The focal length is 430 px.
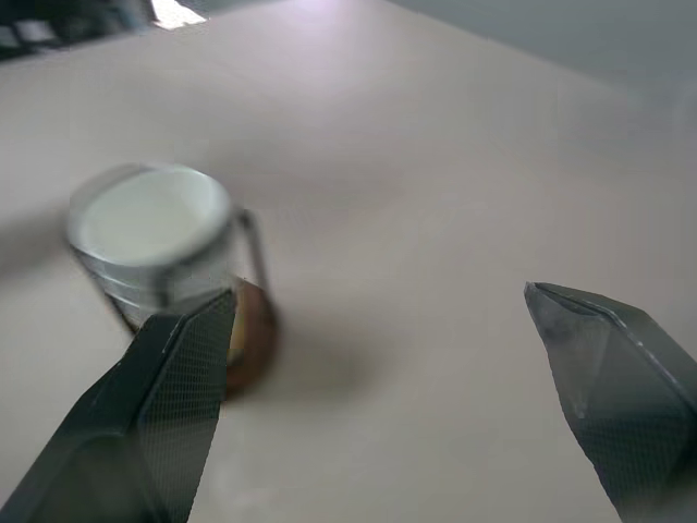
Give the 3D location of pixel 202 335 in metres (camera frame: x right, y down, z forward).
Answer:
(-0.026, 0.014, 0.080)

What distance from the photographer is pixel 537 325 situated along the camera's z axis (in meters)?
0.10

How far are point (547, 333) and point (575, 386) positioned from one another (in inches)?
0.53

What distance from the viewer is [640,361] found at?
0.215 ft

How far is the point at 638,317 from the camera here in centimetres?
7.2

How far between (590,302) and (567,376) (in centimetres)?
1.6

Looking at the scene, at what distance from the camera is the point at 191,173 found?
22.0 centimetres

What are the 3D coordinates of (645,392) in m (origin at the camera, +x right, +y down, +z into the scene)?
(0.046, 0.020, 0.065)

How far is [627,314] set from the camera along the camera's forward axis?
0.07 meters

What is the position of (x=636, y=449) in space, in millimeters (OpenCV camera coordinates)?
(46, 30, 67)

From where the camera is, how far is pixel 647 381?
6.4cm

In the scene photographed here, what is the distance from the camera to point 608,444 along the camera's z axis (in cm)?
7.3

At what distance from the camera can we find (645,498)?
66mm

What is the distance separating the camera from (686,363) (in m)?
0.06
